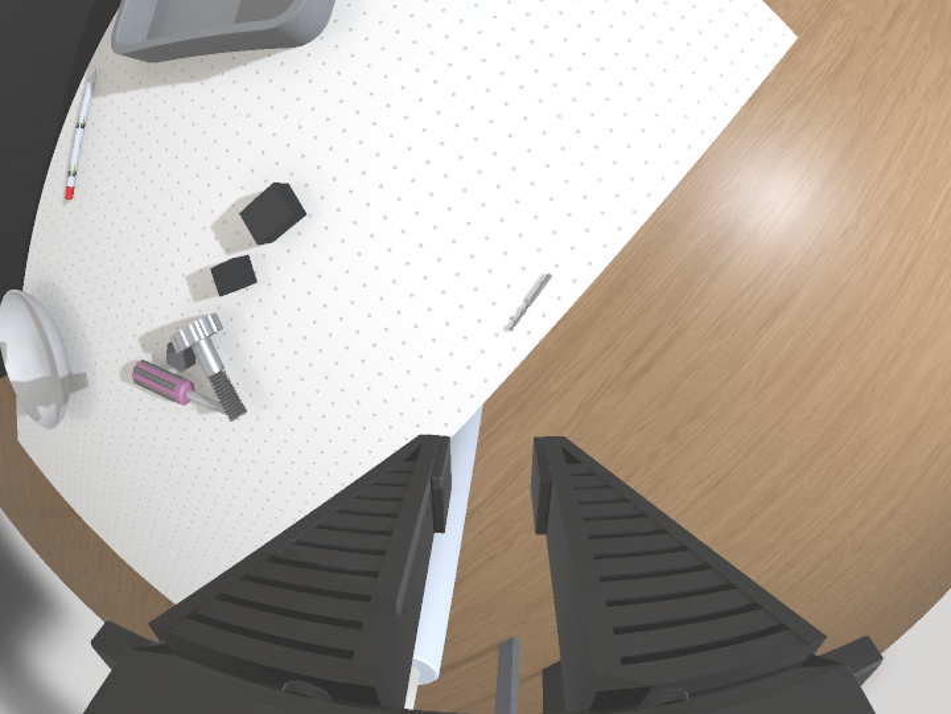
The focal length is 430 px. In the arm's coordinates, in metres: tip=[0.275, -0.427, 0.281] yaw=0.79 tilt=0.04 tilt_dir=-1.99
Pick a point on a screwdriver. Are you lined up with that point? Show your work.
Screwdriver: at (171, 386)
Spot straight below the gripper: (505, 293)
Gap right in the image ≈ -0.309 m
Gap up in the image ≈ -0.077 m
Image right, in the arm's axes = (cos(yaw), sin(yaw)) = (cos(0.79), sin(0.79)) = (0.704, 0.710)
Image up, in the arm's axes = (-sin(yaw), cos(yaw)) = (-0.710, 0.704)
Move = gap right * image right + gap up * image up = -0.309 * (0.704, 0.710) + (-0.077) * (-0.710, 0.704) = (-0.163, -0.274) m
New position = tip + move = (0.275, -0.427) + (-0.163, -0.274) = (0.112, -0.701) m
Length of the move = sqrt((-0.163)^2 + (-0.274)^2) = 0.319 m
Lined up (within 0.02 m)? 0.319 >= 0.02, so no
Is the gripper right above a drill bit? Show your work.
Drill bit: at (532, 299)
Spot straight below the gripper: (505, 293)
Gap right in the image ≈ 0.019 m
Gap up in the image ≈ -0.004 m
Image right, in the arm's axes = (cos(yaw), sin(yaw)) = (cos(0.79), sin(0.79)) = (0.704, 0.710)
Image up, in the arm's axes = (-sin(yaw), cos(yaw)) = (-0.710, 0.704)
Move = gap right * image right + gap up * image up = 0.019 * (0.704, 0.710) + (-0.004) * (-0.710, 0.704) = (0.016, 0.011) m
New position = tip + move = (0.275, -0.427) + (0.016, 0.011) = (0.291, -0.416) m
Length of the move = sqrt(0.016^2 + 0.011^2) = 0.019 m
Lined up (within 0.02 m)? 0.019 < 0.02, so yes
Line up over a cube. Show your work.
Cube: at (233, 275)
Spot straight below the gripper: (505, 293)
Gap right in the image ≈ -0.210 m
Gap up in the image ≈ 0.021 m
Image right, in the arm's axes = (cos(yaw), sin(yaw)) = (cos(0.79), sin(0.79)) = (0.704, 0.710)
Image up, in the arm's axes = (-sin(yaw), cos(yaw)) = (-0.710, 0.704)
Move = gap right * image right + gap up * image up = -0.210 * (0.704, 0.710) + 0.021 * (-0.710, 0.704) = (-0.163, -0.134) m
New position = tip + move = (0.275, -0.427) + (-0.163, -0.134) = (0.112, -0.561) m
Length of the move = sqrt((-0.163)^2 + (-0.134)^2) = 0.211 m
Lined up to begin with (within 0.02 m)? 0.211 >= 0.02, so no
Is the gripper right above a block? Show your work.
Block: at (272, 213)
Spot straight below the gripper: (505, 293)
Gap right in the image ≈ -0.169 m
Gap up in the image ≈ 0.067 m
Image right, in the arm's axes = (cos(yaw), sin(yaw)) = (cos(0.79), sin(0.79)) = (0.704, 0.710)
Image up, in the arm's axes = (-sin(yaw), cos(yaw)) = (-0.710, 0.704)
Move = gap right * image right + gap up * image up = -0.169 * (0.704, 0.710) + 0.067 * (-0.710, 0.704) = (-0.167, -0.073) m
New position = tip + move = (0.275, -0.427) + (-0.167, -0.073) = (0.108, -0.500) m
Length of the move = sqrt((-0.167)^2 + (-0.073)^2) = 0.182 m
Lined up (within 0.02 m)? 0.182 >= 0.02, so no
